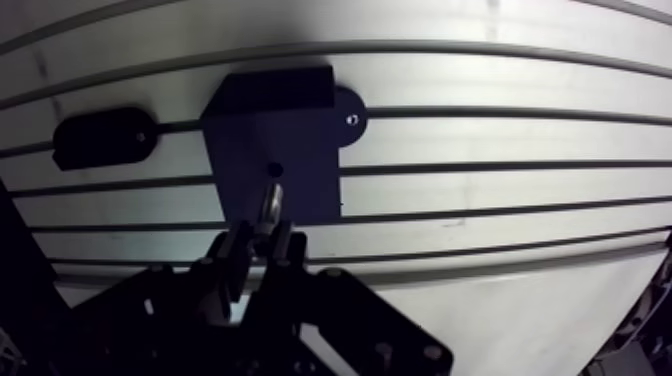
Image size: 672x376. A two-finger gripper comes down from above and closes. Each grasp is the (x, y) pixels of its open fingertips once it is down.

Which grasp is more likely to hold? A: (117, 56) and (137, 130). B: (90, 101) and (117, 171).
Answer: B

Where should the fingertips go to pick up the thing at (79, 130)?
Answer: [[93, 104], [113, 169]]

